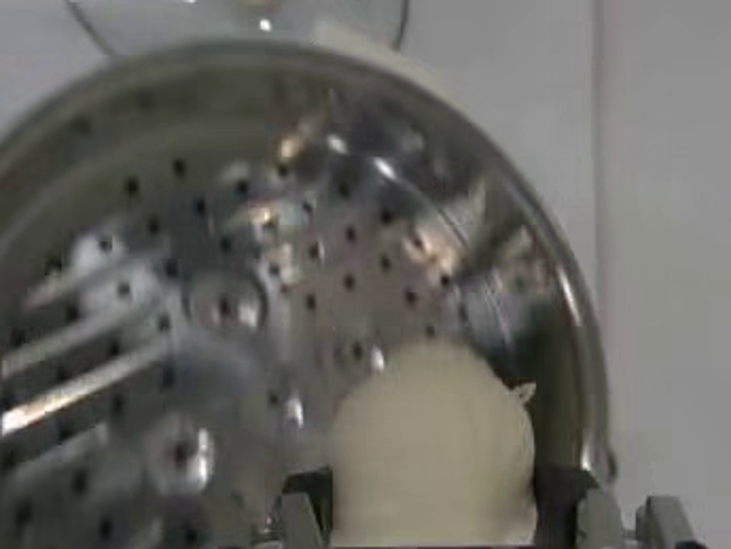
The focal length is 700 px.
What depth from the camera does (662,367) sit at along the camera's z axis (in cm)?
55.2

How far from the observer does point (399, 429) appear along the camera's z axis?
0.231 meters

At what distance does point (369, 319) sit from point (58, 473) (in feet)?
0.542

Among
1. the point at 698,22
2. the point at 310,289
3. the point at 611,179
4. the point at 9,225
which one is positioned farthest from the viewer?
the point at 611,179

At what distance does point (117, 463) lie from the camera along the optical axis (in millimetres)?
320

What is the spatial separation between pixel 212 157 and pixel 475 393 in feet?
0.672

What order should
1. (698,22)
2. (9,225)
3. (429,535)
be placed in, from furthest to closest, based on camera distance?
(698,22)
(9,225)
(429,535)

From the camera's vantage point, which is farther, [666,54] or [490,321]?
[666,54]

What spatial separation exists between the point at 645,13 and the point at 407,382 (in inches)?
22.27

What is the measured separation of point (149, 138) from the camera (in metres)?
0.351

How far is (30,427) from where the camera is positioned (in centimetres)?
31.2

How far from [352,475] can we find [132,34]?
1.399 feet

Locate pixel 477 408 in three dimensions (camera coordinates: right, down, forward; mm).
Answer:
(38, 45, 233)

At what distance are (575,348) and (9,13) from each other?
451 millimetres

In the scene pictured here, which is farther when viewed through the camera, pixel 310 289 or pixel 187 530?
pixel 310 289

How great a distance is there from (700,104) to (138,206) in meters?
0.453

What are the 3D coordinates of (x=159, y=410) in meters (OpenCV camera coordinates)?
(-0.097, 0.065, 0.333)

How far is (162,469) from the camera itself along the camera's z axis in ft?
1.069

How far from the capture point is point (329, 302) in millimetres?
369

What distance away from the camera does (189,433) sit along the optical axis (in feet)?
1.097

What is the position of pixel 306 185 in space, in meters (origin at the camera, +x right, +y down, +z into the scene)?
(-0.031, -0.046, 0.377)

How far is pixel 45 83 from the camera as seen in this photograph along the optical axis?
1.673 ft
